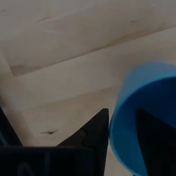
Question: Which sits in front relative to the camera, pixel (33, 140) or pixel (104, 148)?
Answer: Pixel (104, 148)

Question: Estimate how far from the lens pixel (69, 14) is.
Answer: About 0.183 metres

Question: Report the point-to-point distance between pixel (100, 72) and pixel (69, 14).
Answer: About 0.075 metres

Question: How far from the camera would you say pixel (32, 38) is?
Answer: About 0.203 metres

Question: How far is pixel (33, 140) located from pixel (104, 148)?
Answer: About 0.209 metres

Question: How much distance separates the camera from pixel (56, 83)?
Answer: About 0.219 metres

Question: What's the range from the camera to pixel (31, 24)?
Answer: About 0.196 metres

